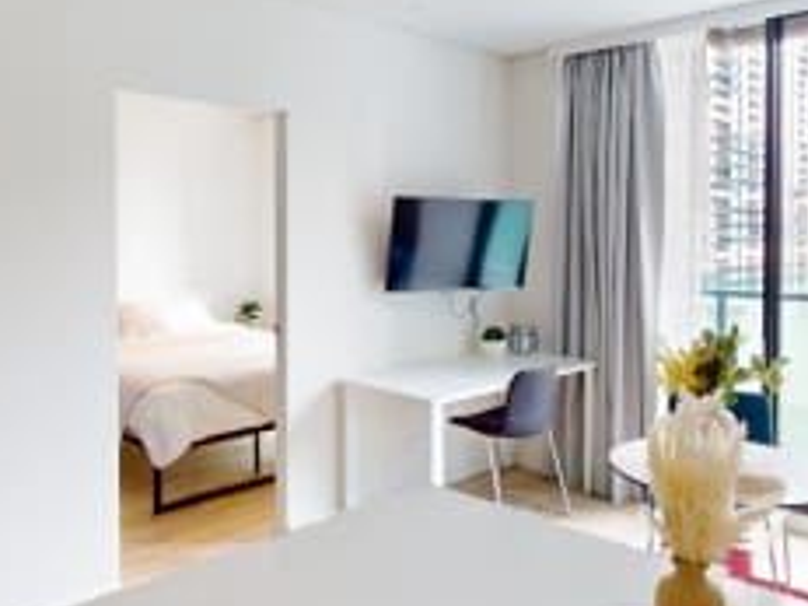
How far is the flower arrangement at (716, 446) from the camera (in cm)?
90.2
